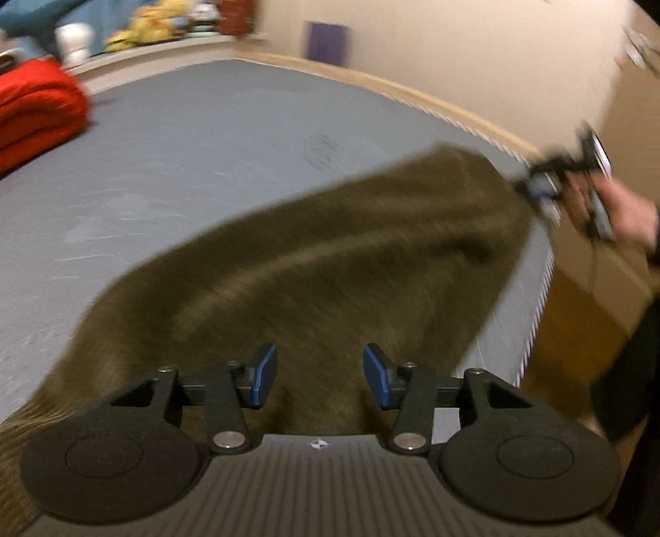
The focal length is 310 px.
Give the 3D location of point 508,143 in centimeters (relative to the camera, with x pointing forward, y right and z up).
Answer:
(66.9, 51.3, 36.7)

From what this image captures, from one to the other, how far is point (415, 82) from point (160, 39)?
119.1 cm

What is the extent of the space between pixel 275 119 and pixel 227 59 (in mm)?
998

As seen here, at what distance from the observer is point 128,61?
2.717 feet

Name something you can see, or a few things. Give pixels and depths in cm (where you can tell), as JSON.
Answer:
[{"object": "red blanket", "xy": [37, 111]}, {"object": "pants", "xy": [313, 264]}, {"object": "grey mattress", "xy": [198, 165], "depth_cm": 42.0}]

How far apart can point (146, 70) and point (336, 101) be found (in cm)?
90.7

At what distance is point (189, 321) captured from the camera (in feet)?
0.678

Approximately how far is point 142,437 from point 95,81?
1.380 meters

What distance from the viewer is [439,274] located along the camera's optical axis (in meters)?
0.277

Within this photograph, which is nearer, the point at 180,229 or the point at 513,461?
the point at 513,461

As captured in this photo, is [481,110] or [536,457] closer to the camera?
[536,457]

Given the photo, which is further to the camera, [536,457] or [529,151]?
[529,151]

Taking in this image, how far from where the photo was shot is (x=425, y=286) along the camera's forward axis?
0.264 metres

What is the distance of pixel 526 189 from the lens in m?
0.416

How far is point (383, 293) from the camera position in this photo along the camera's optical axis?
0.251 meters

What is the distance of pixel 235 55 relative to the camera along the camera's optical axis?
3.879 feet

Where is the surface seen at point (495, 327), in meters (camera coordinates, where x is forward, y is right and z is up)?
(0.252, 0.162, -0.047)

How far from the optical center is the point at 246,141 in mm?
493
